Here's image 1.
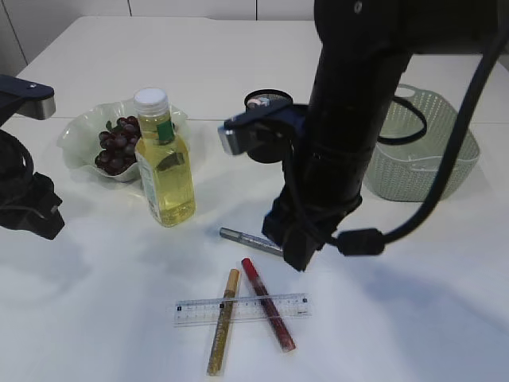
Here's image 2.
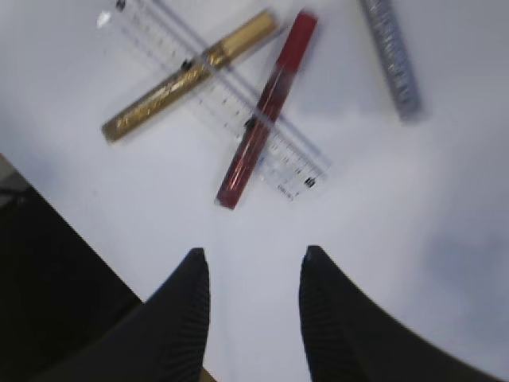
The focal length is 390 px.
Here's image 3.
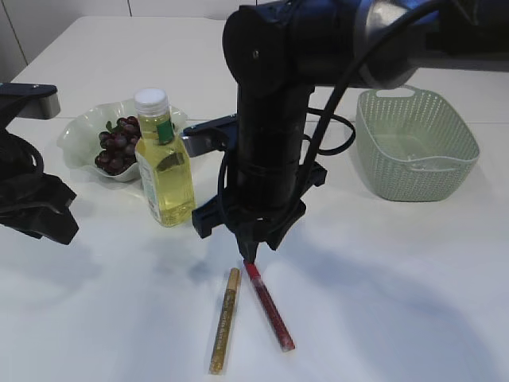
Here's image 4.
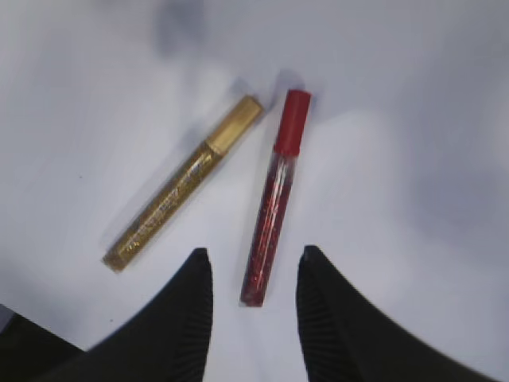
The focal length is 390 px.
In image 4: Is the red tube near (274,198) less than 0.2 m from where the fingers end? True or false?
True
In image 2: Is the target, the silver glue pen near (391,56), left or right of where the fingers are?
Right
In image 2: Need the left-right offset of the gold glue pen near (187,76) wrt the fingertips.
0.035 m to the left
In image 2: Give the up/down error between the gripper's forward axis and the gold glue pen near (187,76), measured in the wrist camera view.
0.032 m up
